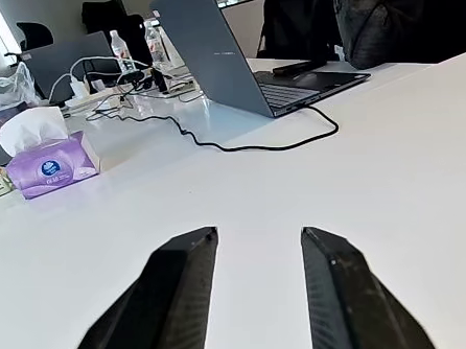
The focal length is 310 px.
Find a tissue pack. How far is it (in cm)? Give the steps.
Location: (53, 165)
Opposite edges: (44, 143), (60, 187)
Span in pixels = sqrt((60 - 44)^2 + (187 - 143)^2) = 47 px
Actual span: about 7.7 cm
Depth = focal length * actual span / span in pixels = 310 * 7.7 / 47 = 50.8 cm
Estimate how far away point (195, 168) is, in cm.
49.3
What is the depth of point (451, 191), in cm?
29.6
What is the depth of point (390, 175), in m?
0.347
